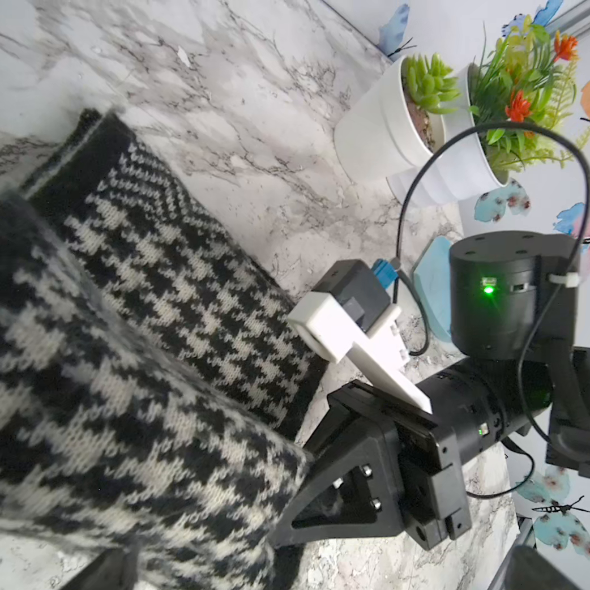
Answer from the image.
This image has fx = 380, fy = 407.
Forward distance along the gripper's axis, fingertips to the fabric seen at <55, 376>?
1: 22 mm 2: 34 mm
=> 2: 34 mm
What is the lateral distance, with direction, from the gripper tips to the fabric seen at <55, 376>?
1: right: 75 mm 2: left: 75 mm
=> 2: left: 75 mm
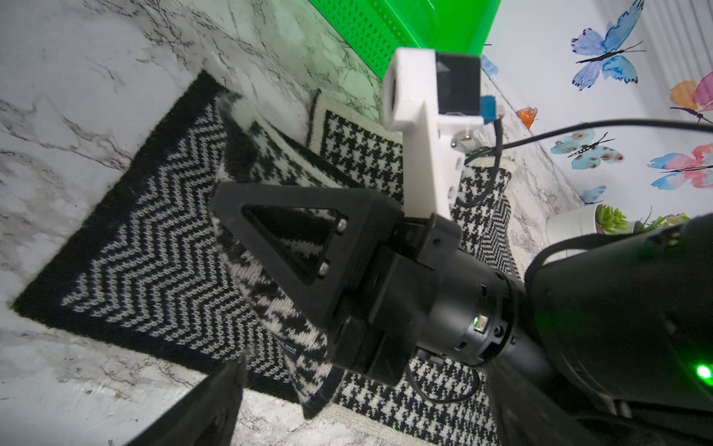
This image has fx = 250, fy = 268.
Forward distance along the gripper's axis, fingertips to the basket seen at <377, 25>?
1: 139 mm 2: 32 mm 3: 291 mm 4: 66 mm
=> 3: 291 mm
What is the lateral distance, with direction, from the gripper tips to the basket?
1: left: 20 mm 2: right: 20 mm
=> 2: right: 20 mm
